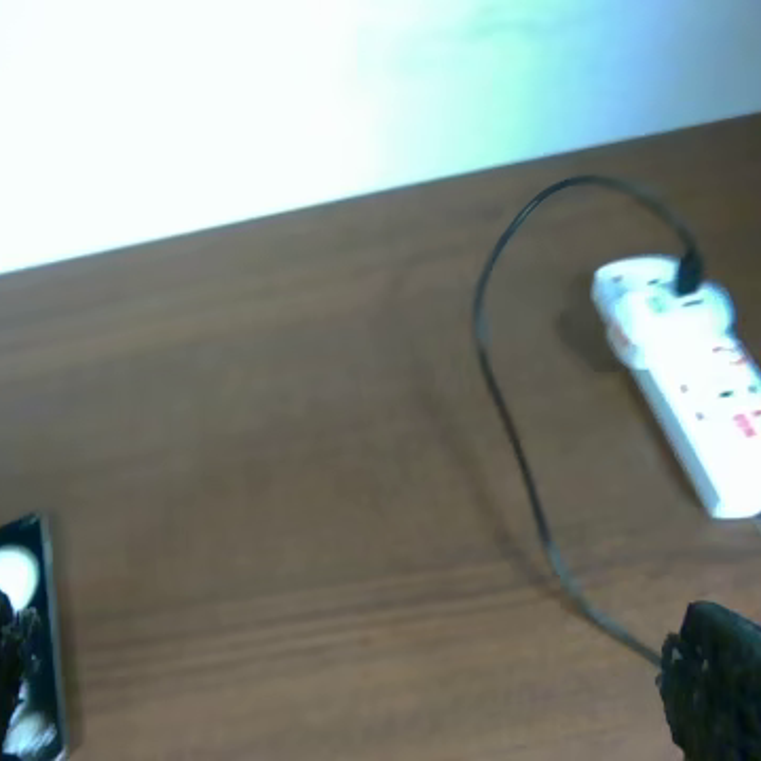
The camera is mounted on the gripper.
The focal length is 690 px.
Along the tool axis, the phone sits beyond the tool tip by 29 cm.
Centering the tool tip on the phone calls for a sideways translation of 23 cm to the left.
